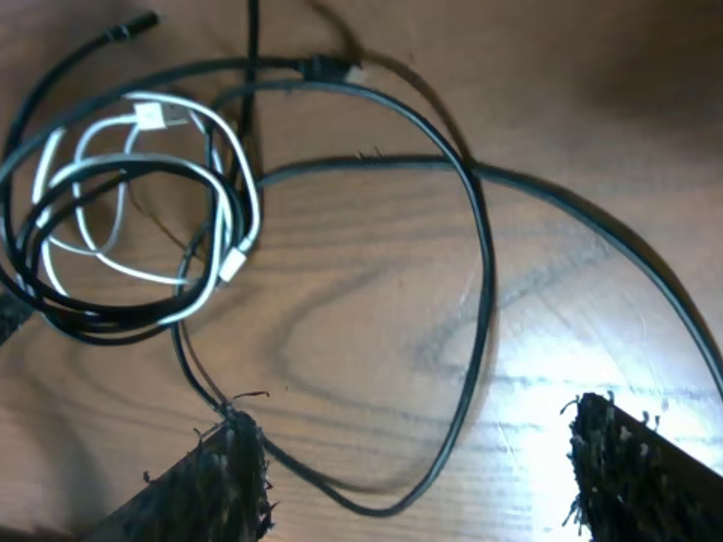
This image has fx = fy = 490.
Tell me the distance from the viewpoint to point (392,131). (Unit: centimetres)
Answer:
Roughly 22.1 cm.
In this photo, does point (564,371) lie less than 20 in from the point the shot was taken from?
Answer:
yes
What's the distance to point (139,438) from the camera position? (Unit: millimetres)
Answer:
About 367 mm from the camera.
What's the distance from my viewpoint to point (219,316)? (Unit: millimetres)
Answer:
301 mm.
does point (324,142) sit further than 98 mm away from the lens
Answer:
yes
